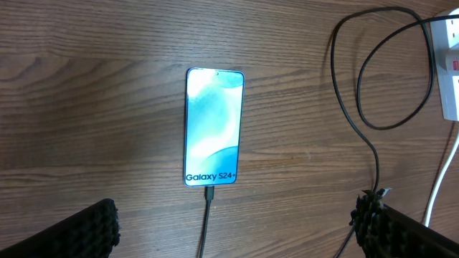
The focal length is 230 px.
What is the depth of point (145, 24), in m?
0.269
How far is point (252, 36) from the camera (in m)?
0.311
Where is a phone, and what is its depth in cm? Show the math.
Location: (214, 85)
Edge pixels: (211, 185), (216, 69)
Size in the image = √((216 − 211)² + (185 − 69)²) = 116 px
Physical size ≈ 15.8 cm
Distance from the camera = focal length × physical size ÷ size in the image = 230 × 15.8 ÷ 116 = 31.3 cm
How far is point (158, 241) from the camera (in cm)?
32.9
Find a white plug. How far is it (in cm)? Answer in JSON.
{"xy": [443, 28], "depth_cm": 38.6}
